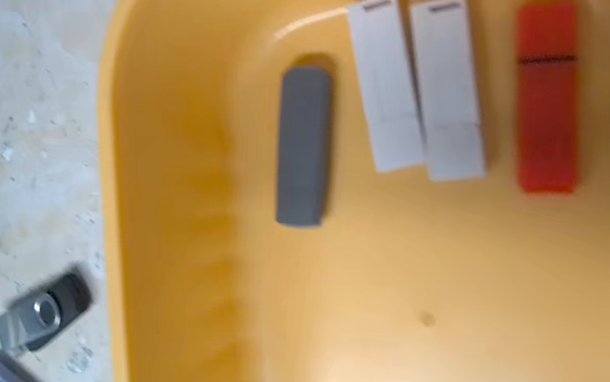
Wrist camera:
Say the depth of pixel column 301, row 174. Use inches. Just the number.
7.6

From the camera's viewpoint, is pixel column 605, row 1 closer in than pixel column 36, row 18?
yes

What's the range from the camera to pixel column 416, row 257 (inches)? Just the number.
7.3

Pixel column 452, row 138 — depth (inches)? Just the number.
6.8

